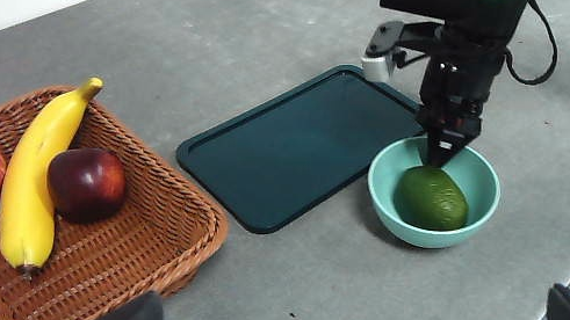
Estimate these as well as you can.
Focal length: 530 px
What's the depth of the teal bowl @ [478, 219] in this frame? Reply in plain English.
The depth is 482 mm.

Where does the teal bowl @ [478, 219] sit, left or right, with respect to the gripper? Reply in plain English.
Confirmed: right.

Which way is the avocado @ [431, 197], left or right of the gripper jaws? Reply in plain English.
Right for the avocado @ [431, 197].

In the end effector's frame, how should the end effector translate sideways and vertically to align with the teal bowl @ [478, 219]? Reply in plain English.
Move 111 mm to the right and 136 mm down.

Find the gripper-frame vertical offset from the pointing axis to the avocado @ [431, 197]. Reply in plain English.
The TCP, moving up or down in the gripper frame to center on the avocado @ [431, 197], needs to go 118 mm down.

